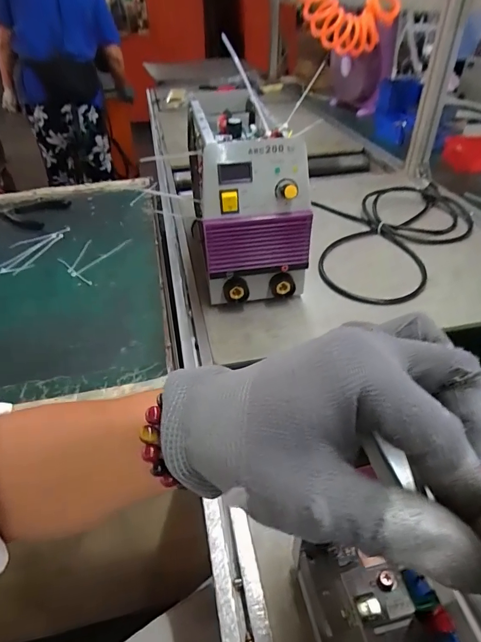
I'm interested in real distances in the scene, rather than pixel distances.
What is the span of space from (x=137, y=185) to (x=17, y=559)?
2.604ft

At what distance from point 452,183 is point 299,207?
735 mm

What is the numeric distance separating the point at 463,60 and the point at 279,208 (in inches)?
57.02

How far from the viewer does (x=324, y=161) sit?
3.761ft

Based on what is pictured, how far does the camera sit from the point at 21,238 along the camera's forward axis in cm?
82.3

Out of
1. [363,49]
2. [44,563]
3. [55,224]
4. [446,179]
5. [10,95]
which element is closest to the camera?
[44,563]

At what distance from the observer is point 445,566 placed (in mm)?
125

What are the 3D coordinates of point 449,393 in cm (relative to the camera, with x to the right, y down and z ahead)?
(8.1, 2.8, 15.7)

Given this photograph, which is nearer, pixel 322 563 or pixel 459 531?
pixel 459 531

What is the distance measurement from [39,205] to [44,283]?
0.327 metres

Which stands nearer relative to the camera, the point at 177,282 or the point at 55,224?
the point at 177,282

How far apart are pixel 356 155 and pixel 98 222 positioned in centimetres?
73.9

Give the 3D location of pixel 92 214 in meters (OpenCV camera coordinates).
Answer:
(-0.340, -0.246, 0.925)

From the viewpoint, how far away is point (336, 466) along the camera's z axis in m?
0.141

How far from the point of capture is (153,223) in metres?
0.801

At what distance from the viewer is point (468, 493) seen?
0.133 m

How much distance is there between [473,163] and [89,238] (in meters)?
0.935

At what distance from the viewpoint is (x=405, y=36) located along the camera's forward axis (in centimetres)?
156.5

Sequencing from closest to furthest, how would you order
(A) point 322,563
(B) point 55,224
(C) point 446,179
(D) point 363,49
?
(A) point 322,563 → (D) point 363,49 → (B) point 55,224 → (C) point 446,179

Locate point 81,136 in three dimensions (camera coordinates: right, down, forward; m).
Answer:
(-0.755, -0.875, 1.905)

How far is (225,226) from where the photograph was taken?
53.7cm

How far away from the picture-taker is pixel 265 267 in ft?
1.908
